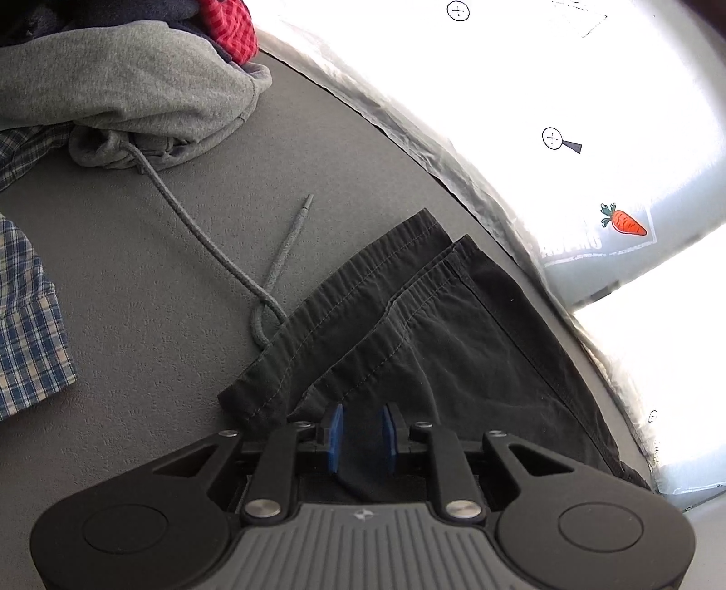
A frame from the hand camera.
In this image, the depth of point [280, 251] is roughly 21 cm.
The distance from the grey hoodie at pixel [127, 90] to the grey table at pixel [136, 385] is 17 cm.
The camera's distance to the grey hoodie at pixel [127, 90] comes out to 12 cm.
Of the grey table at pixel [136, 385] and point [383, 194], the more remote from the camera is point [383, 194].
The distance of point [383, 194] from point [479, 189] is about 18 cm.
